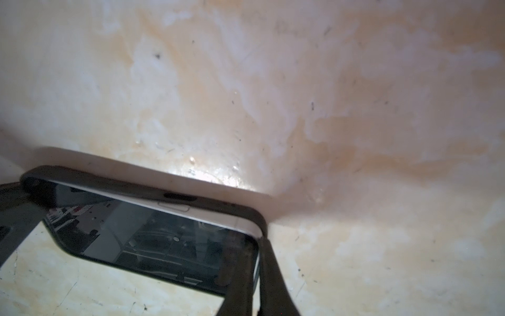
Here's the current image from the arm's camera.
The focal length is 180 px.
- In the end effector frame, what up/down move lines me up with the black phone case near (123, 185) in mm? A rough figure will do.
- 26 mm up
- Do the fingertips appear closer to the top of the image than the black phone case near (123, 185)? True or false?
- false
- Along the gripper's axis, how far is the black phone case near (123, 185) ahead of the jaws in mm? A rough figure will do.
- 24 mm
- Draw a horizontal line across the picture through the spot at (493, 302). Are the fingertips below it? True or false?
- false
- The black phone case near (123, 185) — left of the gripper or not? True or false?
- true
